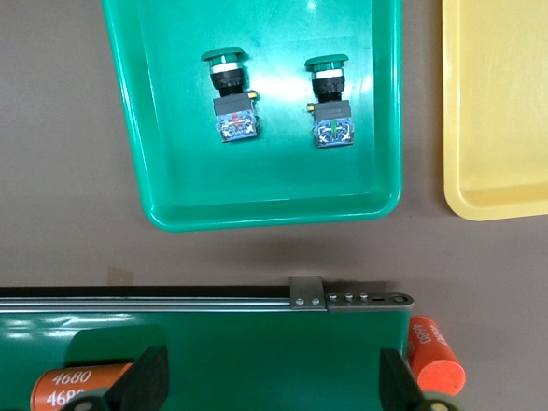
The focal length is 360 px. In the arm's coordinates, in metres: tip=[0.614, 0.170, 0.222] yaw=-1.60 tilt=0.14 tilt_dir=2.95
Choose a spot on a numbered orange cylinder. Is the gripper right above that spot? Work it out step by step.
Numbered orange cylinder: pixel (57, 387)
Spot straight below the gripper: (293, 228)
Offset right in the image: about -0.214 m
Offset up in the image: about -0.121 m
Image right, in the arm's axes = (cos(yaw), sin(yaw)) = (cos(-1.60), sin(-1.60)) = (-0.029, -1.000)
Image up, in the arm's axes = (-sin(yaw), cos(yaw)) = (1.000, -0.029)
Move = offset right * image right + offset up * image up = -0.214 * (-0.029, -1.000) + (-0.121) * (1.000, -0.029) = (-0.115, 0.218) m
Target = tip + move = (0.614, 0.170) + (-0.115, 0.218) = (0.499, 0.388) m
Distance to move = sqrt((-0.115)^2 + 0.218^2) = 0.246 m
Lined up (within 0.02 m)? 0.246 >= 0.02, so no
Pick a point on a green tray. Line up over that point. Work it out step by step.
Green tray: pixel (271, 179)
Spot straight below the gripper: (293, 228)
Offset right in the image: about -0.022 m
Offset up in the image: about 0.051 m
Image right, in the arm's axes = (cos(yaw), sin(yaw)) = (cos(-1.60), sin(-1.60)) = (-0.029, -1.000)
Image up, in the arm's axes = (-sin(yaw), cos(yaw)) = (1.000, -0.029)
Move = offset right * image right + offset up * image up = -0.022 * (-0.029, -1.000) + 0.051 * (1.000, -0.029) = (0.052, 0.021) m
Target = tip + move = (0.614, 0.170) + (0.052, 0.021) = (0.666, 0.191) m
Distance to move = sqrt(0.052^2 + 0.021^2) = 0.056 m
Lined up already (within 0.02 m)? 0.056 >= 0.02, so no
